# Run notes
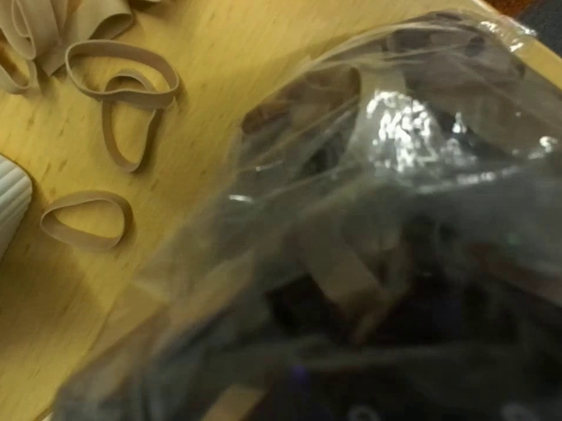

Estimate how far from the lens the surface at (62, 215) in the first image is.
25.0 centimeters
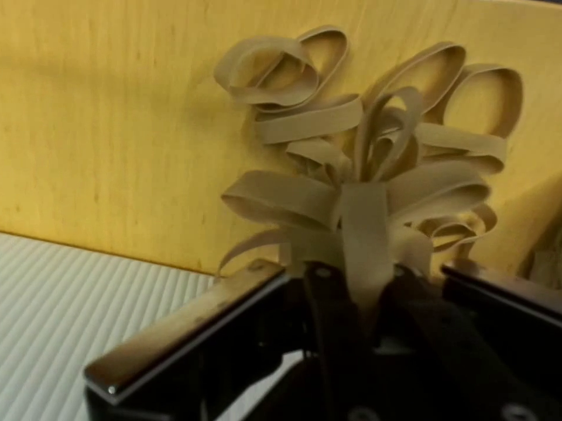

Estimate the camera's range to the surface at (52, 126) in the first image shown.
22.8 centimeters
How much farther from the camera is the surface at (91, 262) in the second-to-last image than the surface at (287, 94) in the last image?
5.4 centimeters
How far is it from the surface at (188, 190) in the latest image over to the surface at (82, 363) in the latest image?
10.8 centimeters
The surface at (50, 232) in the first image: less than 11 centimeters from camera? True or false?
false
